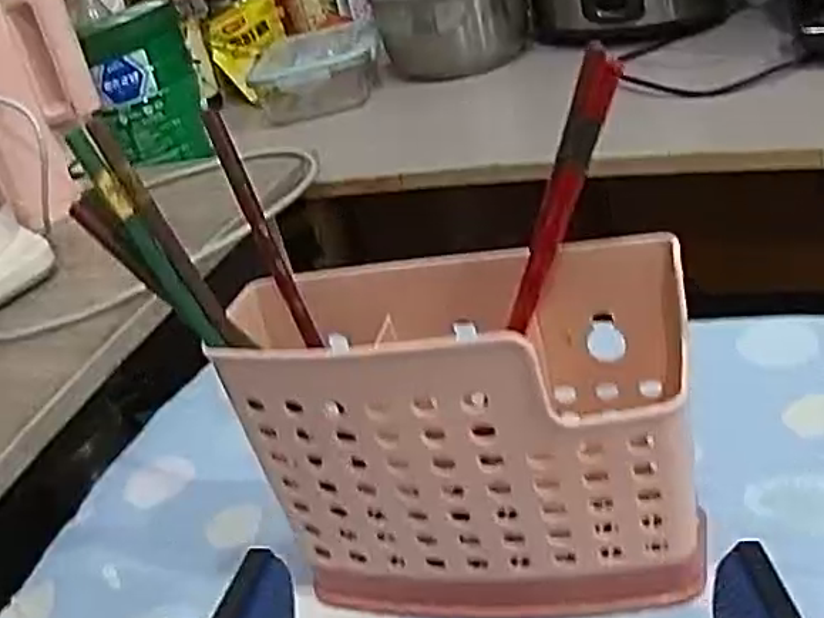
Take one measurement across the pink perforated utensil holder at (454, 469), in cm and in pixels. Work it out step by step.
Physical size ≈ 15.9 cm
Edge pixels: (438, 258), (476, 617)
Size in the image = sqrt((476 - 438)^2 + (617 - 258)^2) = 361 px
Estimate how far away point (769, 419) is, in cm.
45.5
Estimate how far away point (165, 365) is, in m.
0.704
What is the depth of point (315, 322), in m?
0.388
